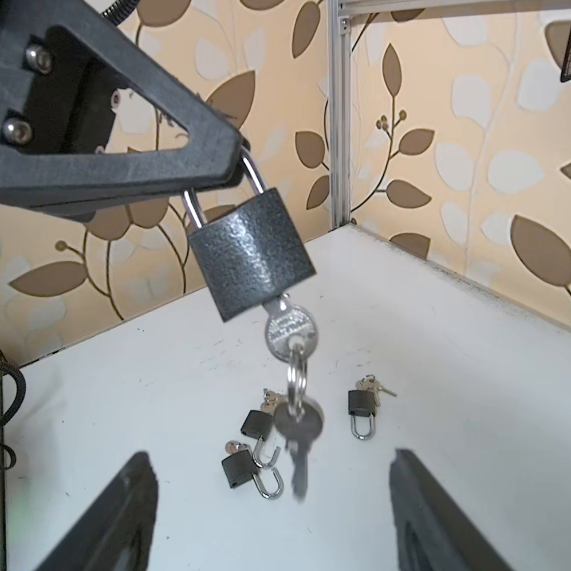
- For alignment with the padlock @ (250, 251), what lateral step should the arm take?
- left by 0.5 cm
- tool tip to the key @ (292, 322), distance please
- around 4.1 cm
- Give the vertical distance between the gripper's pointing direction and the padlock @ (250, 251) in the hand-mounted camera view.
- up by 3.7 cm
